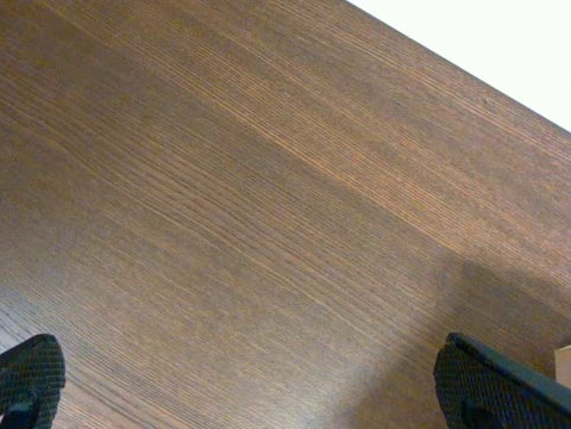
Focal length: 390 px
Question: Does point (234, 211) fall at a range of less than 30 inches from the camera? Reply YES or NO.
Answer: YES.

Question: Does point (139, 30) lie beyond 9 inches of the camera? Reply YES or NO.
Answer: YES.

Question: Say how far point (126, 129) is from point (445, 389). (in inches) Leave out the unit.
Answer: 12.8

Question: Is point (226, 50) nearer than 20 inches to the camera or not? Reply YES or NO.
Answer: YES.

